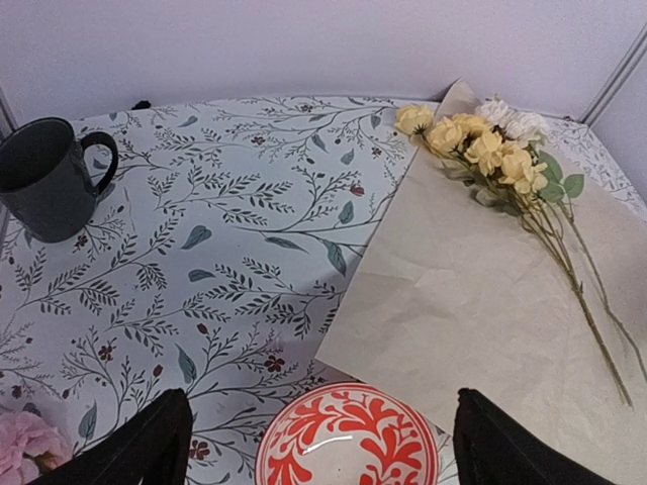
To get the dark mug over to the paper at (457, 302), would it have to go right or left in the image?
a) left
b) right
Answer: b)
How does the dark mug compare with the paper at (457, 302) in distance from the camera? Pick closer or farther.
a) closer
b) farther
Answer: a)
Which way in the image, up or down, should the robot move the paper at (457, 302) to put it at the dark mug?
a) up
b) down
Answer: a)
